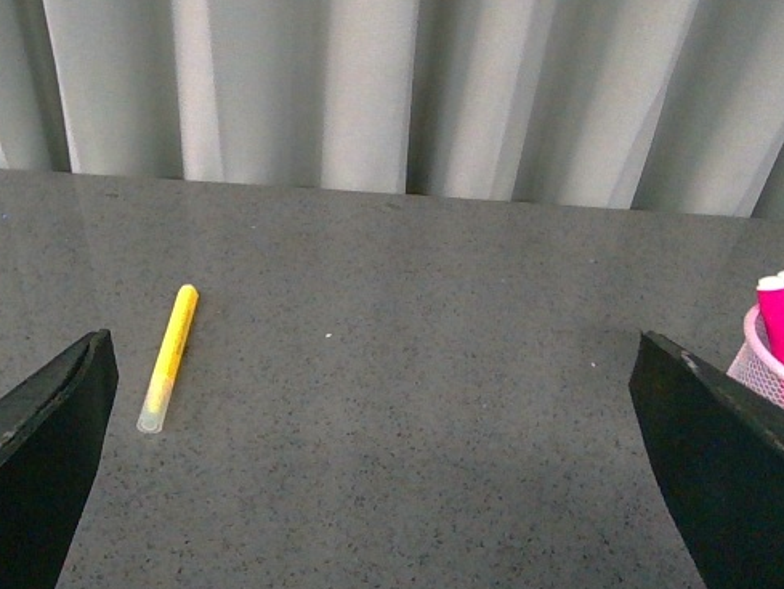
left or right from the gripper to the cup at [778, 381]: right
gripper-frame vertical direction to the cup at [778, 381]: down
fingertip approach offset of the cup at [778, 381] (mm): 175
